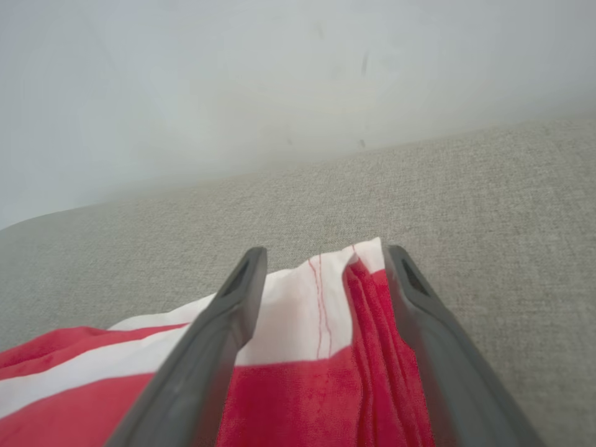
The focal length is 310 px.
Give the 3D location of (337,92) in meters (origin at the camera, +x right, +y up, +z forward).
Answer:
(0.038, 0.128, 0.297)

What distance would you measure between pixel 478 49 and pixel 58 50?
40.5 centimetres

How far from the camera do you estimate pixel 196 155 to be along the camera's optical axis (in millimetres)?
407

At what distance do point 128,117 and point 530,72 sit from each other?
0.424m

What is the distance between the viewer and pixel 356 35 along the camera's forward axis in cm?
25.3

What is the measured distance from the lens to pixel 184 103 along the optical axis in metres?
0.347

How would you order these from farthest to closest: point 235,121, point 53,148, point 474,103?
point 53,148 > point 235,121 > point 474,103

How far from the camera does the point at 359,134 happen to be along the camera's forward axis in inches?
12.95

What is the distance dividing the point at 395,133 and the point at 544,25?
5.96 inches

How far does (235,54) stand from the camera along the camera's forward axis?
29.1cm

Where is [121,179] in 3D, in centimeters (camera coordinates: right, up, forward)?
(-25.8, 6.5, 47.6)

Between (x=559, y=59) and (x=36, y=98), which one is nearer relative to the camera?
(x=559, y=59)

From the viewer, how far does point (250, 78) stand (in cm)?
30.7

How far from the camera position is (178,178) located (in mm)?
451

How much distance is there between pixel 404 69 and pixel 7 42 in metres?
0.403

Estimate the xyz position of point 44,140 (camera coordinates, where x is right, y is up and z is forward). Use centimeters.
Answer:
(-34.3, 11.3, 44.2)

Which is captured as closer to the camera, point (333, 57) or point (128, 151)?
point (333, 57)

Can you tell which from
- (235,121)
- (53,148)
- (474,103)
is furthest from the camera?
(53,148)

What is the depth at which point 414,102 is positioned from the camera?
0.285 meters

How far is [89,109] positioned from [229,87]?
7.32 inches

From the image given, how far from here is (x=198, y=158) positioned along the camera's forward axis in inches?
16.15

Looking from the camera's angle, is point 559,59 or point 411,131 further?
point 411,131

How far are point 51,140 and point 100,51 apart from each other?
0.627ft
